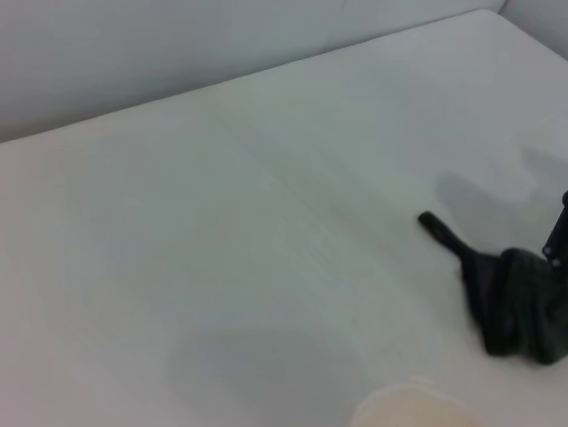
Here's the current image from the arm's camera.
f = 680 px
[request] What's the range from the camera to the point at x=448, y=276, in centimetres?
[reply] 47.4cm
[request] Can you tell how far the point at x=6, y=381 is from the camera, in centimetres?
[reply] 30.5cm
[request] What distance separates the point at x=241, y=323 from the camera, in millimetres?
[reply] 378mm
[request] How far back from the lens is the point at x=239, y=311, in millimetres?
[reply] 383mm
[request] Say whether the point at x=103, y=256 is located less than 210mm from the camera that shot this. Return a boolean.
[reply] false
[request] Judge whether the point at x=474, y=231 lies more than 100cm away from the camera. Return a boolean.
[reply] false
